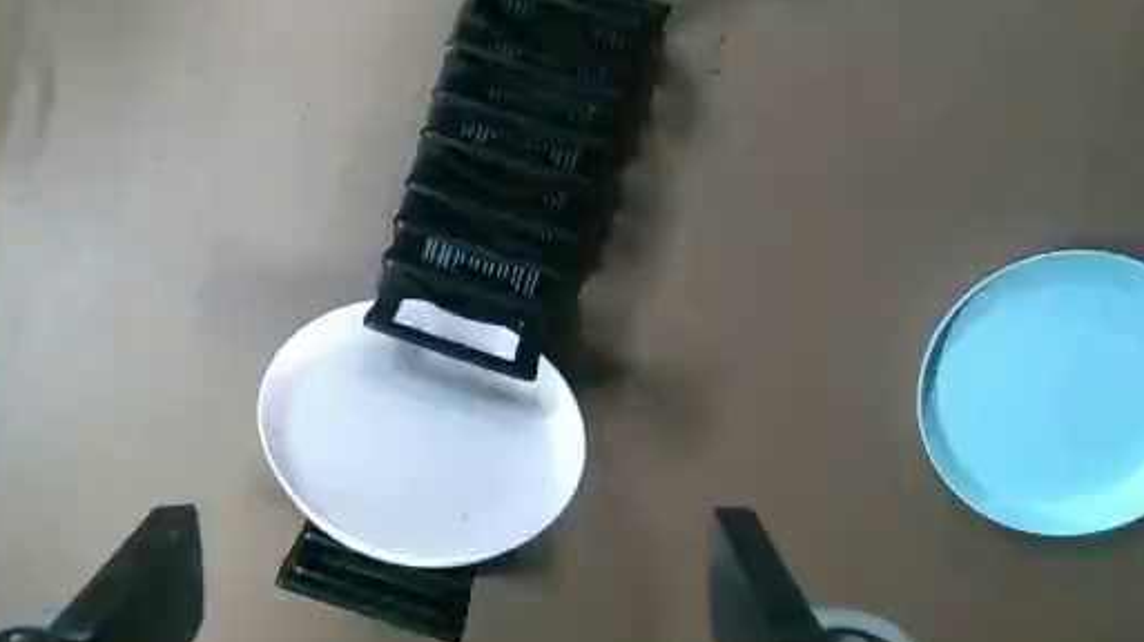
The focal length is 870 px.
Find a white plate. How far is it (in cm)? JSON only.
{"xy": [422, 435], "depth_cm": 49.8}
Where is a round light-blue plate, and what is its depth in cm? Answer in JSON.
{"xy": [1069, 388], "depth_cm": 54.9}
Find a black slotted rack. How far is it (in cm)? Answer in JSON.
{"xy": [529, 121], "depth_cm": 51.4}
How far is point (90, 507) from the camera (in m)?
0.605
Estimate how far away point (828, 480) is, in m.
0.569
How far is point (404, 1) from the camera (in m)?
0.549
